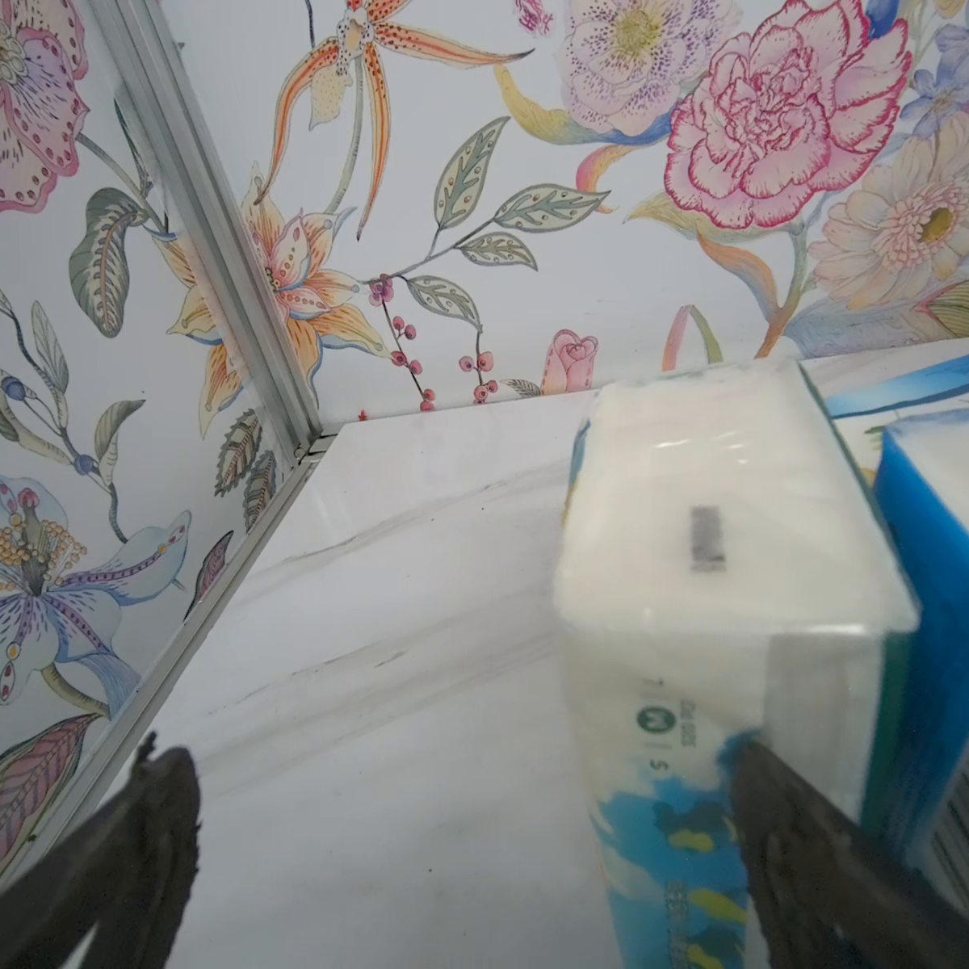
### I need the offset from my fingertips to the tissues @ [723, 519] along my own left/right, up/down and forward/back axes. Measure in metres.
right: 0.043, up: 0.040, forward: 0.016

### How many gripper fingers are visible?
Two fingers

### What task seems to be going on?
Grasping a plastic-wrapped pack

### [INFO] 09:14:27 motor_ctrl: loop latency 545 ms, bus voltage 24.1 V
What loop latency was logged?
The logged loop latency was 545 ms.

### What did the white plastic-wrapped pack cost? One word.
Unknown

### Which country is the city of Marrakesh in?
Morocco

